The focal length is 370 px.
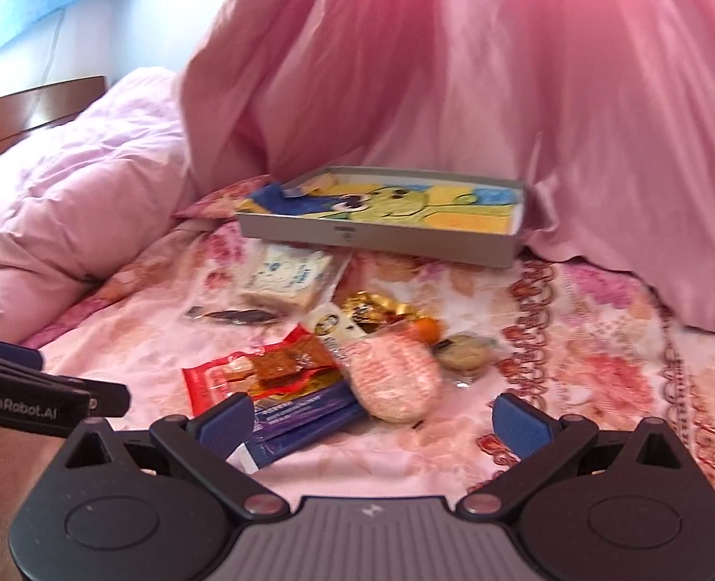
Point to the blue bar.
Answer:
(299, 421)

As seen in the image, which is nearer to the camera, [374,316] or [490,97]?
[374,316]

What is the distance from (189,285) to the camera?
0.495 m

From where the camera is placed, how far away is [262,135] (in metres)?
0.603

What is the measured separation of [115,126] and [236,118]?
0.957ft

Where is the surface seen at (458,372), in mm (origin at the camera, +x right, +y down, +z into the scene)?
(89, 71, 313)

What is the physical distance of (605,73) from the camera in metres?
0.430

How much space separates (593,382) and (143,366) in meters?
0.442

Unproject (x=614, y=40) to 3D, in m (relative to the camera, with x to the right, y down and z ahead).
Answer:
(0.419, -0.427, 0.401)

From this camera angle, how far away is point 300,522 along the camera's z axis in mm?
47

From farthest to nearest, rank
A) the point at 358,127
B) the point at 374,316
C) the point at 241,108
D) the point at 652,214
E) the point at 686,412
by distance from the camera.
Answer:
the point at 358,127, the point at 241,108, the point at 652,214, the point at 374,316, the point at 686,412

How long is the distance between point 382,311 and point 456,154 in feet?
1.119

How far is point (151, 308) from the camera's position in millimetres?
437

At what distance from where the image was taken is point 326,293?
41.6 centimetres

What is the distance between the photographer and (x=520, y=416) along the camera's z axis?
110 mm

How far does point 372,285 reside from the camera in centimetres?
43.5

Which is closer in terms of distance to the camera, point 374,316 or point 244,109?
point 374,316

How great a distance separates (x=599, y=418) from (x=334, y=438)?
0.222 meters

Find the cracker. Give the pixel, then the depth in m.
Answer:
(396, 377), 0.280 m
